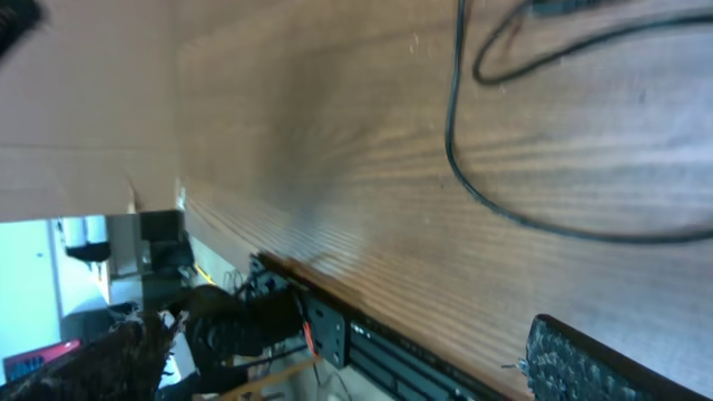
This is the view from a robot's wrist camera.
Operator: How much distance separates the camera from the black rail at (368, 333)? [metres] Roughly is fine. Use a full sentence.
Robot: Along the camera's viewing axis, the black rail at (368, 333) is 0.38 metres out.
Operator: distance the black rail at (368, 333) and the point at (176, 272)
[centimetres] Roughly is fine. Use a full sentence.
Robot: As the crow flies, the black rail at (368, 333) to the point at (176, 272) is 392 centimetres.
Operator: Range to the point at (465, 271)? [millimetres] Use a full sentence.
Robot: The camera sees the point at (465, 271) at a depth of 303 millimetres.
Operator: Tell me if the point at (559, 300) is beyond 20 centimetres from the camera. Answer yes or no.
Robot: Yes
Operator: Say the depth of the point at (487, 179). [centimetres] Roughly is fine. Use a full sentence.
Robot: Looking through the camera, the point at (487, 179) is about 28 centimetres away.
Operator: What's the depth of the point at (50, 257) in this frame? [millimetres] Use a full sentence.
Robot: The z-distance from the camera to the point at (50, 257) is 3212 millimetres.
